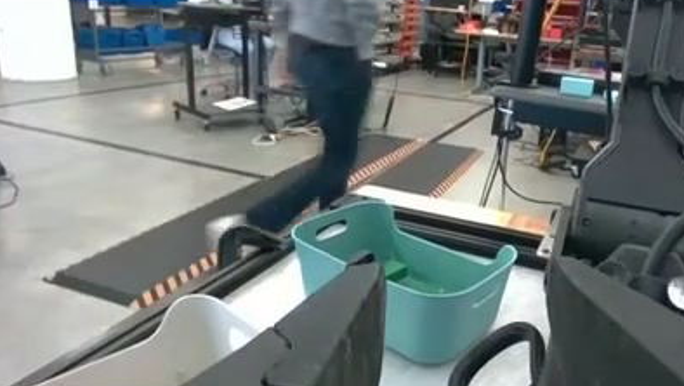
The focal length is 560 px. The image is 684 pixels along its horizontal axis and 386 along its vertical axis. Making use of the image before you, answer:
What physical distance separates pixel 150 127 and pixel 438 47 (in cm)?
300.0

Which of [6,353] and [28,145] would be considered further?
[28,145]

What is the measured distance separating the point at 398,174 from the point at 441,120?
1484 millimetres

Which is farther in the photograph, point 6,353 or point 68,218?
point 68,218

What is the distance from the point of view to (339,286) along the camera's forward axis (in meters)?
0.091

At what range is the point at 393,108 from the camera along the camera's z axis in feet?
17.425

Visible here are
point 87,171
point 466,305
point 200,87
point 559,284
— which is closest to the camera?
point 559,284

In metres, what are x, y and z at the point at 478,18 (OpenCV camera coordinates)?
(1.420, -1.811, 5.658)

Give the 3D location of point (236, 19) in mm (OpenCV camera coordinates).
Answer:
(-784, -1324, 4415)

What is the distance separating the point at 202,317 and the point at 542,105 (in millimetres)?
837

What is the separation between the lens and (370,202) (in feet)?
2.144

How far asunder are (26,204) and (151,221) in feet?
2.365

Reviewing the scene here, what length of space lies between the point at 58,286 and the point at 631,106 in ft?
8.117

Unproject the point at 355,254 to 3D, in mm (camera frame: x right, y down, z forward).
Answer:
(17, 69, 643)

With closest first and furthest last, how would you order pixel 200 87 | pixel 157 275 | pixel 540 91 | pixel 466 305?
1. pixel 466 305
2. pixel 540 91
3. pixel 157 275
4. pixel 200 87

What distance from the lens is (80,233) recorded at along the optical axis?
2823 millimetres

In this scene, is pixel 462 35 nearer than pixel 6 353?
No

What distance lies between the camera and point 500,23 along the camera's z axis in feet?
18.390

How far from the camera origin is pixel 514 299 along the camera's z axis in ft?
1.953

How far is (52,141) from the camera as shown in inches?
163.57

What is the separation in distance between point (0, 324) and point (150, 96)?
3.734m

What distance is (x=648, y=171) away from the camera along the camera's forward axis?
10.73 inches

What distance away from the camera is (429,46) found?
586.1 cm
